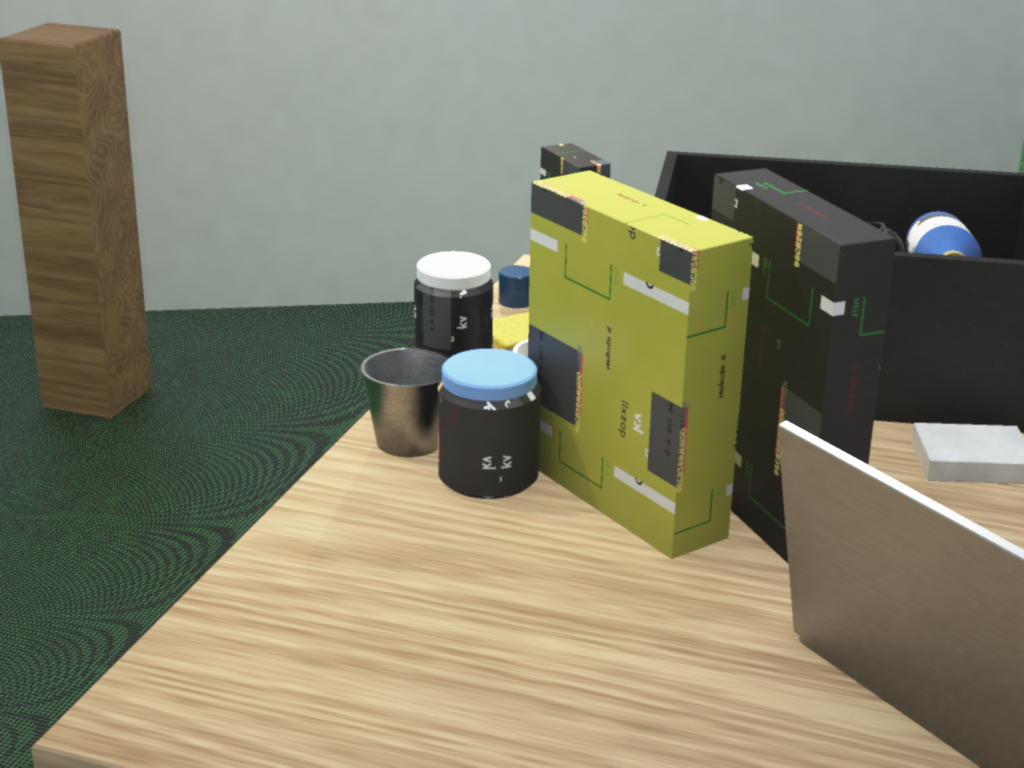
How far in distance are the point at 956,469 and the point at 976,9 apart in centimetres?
300.9

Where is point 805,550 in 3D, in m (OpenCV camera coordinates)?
(0.208, 0.118, 1.110)

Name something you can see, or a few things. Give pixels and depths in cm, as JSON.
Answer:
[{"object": "cylinder", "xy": [514, 286], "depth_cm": 175.9}, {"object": "box", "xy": [638, 355], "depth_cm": 125.0}]

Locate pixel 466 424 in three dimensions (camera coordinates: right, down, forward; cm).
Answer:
(-3.9, 3.4, 133.3)

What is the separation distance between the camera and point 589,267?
50.30 inches

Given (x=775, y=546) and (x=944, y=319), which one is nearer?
(x=775, y=546)

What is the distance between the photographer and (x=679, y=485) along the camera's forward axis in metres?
1.25

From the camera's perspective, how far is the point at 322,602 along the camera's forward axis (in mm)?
1211

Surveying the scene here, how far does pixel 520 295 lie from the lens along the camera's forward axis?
1.76 metres

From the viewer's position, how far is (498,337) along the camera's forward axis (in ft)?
5.35

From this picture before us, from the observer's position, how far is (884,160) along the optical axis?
13.911ft

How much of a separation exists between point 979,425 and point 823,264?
39.1 centimetres

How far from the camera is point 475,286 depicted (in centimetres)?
147.9

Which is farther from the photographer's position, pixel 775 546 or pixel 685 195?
pixel 685 195

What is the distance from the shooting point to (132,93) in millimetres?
3898

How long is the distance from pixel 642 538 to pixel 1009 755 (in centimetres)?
38.1

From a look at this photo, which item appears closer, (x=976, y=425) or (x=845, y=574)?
(x=845, y=574)

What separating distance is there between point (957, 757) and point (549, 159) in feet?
2.91
